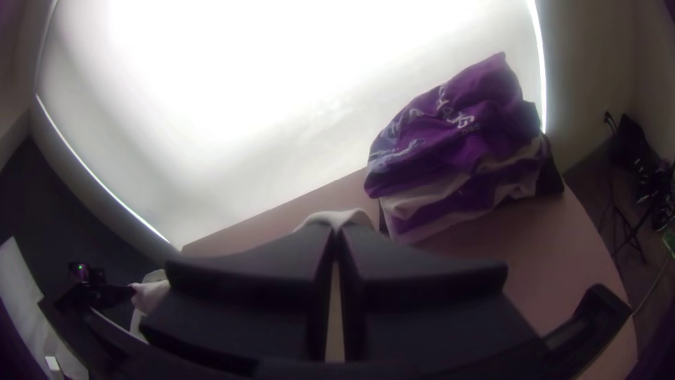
Which is closer to where the photo was taken from, the spot at x=503, y=33 or the spot at x=545, y=167?
a: the spot at x=545, y=167
b: the spot at x=503, y=33
a: the spot at x=545, y=167
Quick one: the spot at x=531, y=105 or the spot at x=219, y=307, which is farther out from the camera?
a: the spot at x=531, y=105
b: the spot at x=219, y=307
a: the spot at x=531, y=105
What's the depth to the spot at x=288, y=246?
a: 2.5 inches
b: 5.3 inches
a: 2.5 inches
the depth at the spot at x=499, y=82?
a: 1.0 inches
b: 5.0 inches
c: 10.9 inches
d: 2.3 inches
c: 10.9 inches
How much distance separates the camera from the spot at x=472, y=135?
a: 18.3 inches
b: 10.7 inches
b: 10.7 inches
